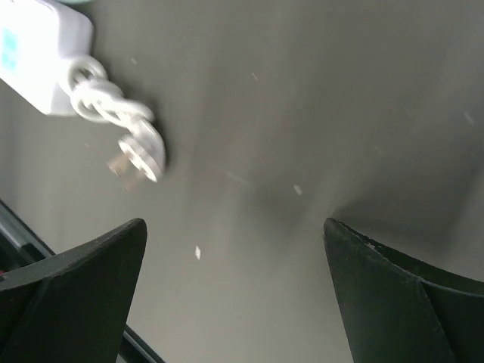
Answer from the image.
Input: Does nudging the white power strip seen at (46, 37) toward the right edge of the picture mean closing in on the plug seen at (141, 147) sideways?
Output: yes
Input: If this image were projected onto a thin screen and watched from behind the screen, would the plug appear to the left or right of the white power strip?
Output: left
